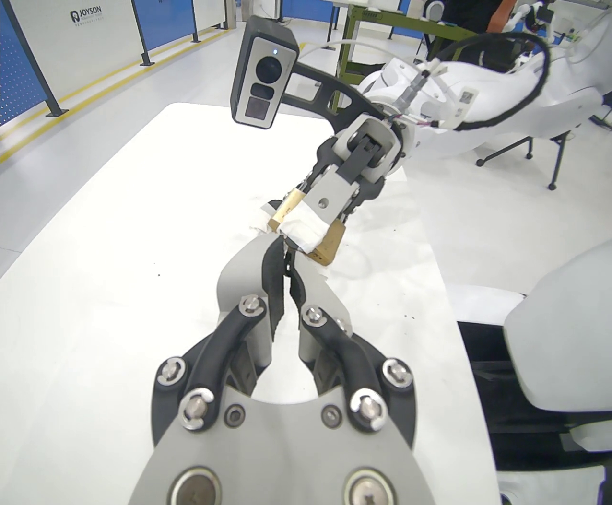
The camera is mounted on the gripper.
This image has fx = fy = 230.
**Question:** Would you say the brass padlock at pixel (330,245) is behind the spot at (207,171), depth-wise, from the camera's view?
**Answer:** No

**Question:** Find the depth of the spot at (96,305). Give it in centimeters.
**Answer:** 24.0 centimeters or so.

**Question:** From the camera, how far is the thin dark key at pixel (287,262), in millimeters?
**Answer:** It's roughly 124 millimeters from the lens.

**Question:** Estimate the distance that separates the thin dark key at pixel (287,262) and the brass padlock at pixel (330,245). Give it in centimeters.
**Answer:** Just about 3.0 centimeters.

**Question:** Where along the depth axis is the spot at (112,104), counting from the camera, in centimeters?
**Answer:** The spot at (112,104) sits about 181.6 centimeters away.

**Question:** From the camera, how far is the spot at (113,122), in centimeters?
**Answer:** That's 164.9 centimeters.

